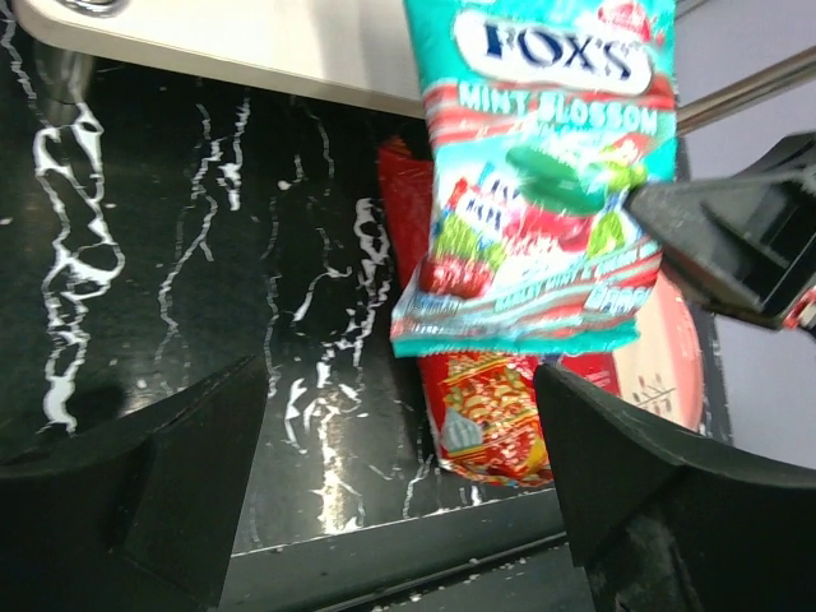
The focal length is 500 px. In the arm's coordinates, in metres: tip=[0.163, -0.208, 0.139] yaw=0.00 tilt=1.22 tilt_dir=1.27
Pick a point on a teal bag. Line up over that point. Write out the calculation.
Teal bag: pixel (536, 179)
Where the gripper would land: (239, 397)
Gap right in the image ≈ 0.061 m
Gap up in the image ≈ 0.084 m
Image right, in the arm's axes = (cos(yaw), sin(yaw)) = (cos(0.00), sin(0.00)) = (1.000, 0.000)
Image up, in the arm's axes = (-sin(yaw), cos(yaw)) = (0.000, 1.000)
Move = gap right × image right + gap up × image up = 0.061 × (1.000, 0.000) + 0.084 × (0.000, 1.000) = (0.061, 0.084) m
New position = tip + move = (0.163, -0.208) + (0.061, 0.084) = (0.224, -0.124) m
Length of the move = √(0.061² + 0.084²) = 0.104 m
Already lined up (within 0.02 m)? 0.104 ≥ 0.02, so no
